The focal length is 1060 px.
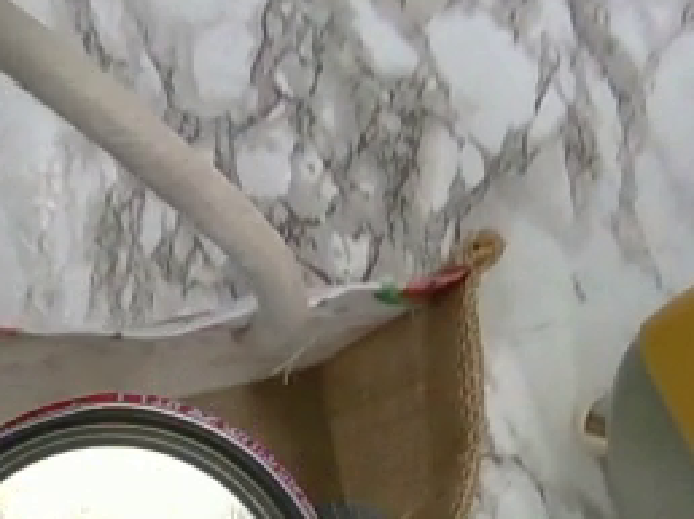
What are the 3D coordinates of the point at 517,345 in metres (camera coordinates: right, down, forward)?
(0.063, 0.033, 0.414)

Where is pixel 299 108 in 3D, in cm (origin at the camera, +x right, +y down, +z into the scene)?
(-1.9, -5.6, 41.5)

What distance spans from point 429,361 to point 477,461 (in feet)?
0.101

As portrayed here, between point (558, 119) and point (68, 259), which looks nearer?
point (68, 259)

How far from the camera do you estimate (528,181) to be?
1.420ft

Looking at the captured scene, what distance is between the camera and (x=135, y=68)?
1.318ft

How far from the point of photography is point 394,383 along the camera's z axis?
0.943ft

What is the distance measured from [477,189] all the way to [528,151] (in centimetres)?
2.7

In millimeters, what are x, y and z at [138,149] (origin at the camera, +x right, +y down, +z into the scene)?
(-33, -17, 167)

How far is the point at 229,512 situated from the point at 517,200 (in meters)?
0.332

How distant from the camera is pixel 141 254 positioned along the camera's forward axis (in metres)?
0.384

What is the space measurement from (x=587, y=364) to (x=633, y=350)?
0.090 m

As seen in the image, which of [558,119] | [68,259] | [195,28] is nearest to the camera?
[68,259]

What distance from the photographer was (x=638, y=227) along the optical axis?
441 millimetres

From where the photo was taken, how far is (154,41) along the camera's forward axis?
407 millimetres

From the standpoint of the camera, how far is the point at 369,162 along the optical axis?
417 mm

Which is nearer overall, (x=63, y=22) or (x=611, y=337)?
(x=63, y=22)

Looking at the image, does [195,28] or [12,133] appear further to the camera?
[195,28]

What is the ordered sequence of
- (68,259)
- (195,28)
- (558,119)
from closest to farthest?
(68,259) → (195,28) → (558,119)

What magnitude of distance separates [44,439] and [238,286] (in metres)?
0.282

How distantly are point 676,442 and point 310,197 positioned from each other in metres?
0.158

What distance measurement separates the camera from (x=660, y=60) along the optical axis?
1.519 feet

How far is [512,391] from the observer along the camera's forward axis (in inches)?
16.09
